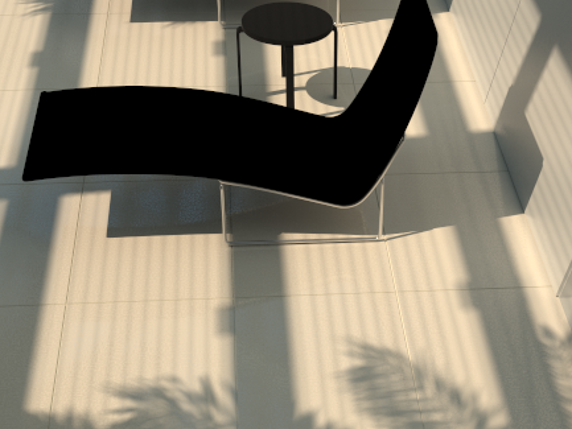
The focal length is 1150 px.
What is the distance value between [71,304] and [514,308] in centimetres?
220

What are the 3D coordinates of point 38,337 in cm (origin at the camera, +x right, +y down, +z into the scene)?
(-118, 59, 556)

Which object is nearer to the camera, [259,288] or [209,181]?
[259,288]

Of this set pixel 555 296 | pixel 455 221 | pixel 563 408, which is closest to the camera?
pixel 563 408

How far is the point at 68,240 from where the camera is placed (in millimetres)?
6238

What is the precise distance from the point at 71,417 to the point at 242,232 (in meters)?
1.61

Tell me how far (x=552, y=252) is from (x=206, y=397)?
1988mm

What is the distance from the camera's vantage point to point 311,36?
23.3 ft

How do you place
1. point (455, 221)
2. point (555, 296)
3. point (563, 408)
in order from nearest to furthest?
1. point (563, 408)
2. point (555, 296)
3. point (455, 221)

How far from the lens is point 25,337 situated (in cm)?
556

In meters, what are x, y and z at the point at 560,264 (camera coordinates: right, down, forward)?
(1.39, 0.25, 5.78)

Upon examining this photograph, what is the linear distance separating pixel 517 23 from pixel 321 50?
154 centimetres

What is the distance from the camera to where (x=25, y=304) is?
5.78 m

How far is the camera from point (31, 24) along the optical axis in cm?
848

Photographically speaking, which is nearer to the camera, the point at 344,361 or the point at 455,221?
the point at 344,361

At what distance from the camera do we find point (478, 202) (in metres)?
6.53

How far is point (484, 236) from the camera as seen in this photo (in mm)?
6244

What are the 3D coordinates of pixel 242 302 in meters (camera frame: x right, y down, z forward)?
(-0.22, 0.44, 5.77)

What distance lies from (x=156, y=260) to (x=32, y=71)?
233cm

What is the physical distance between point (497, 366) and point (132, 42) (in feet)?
13.1

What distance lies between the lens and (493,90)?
734 centimetres

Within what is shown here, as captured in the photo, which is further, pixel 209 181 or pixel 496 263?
pixel 209 181

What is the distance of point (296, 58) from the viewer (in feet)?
26.4
